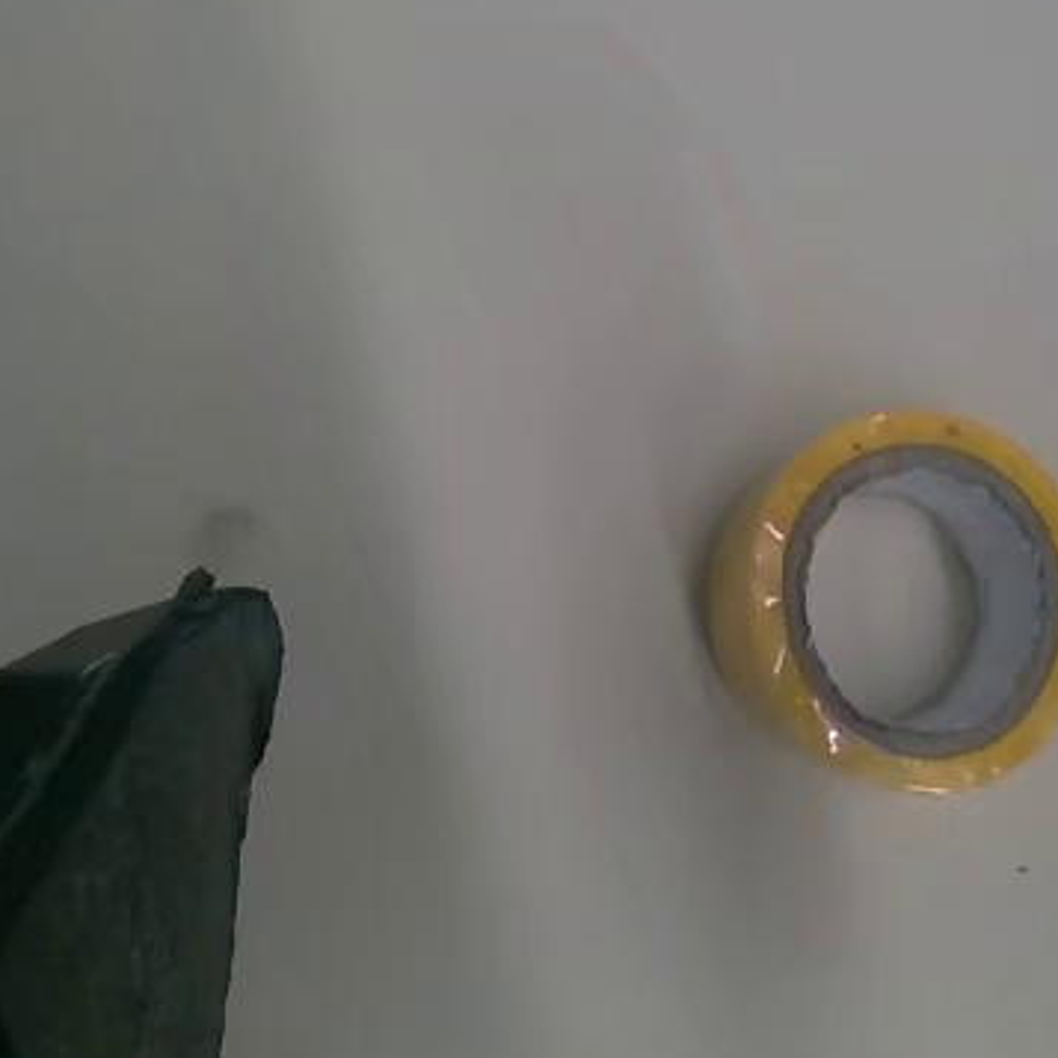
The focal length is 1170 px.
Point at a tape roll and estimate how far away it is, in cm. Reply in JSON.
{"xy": [997, 505], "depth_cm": 13.5}
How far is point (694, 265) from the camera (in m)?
0.14
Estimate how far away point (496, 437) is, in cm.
13.5
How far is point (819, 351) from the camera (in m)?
0.15
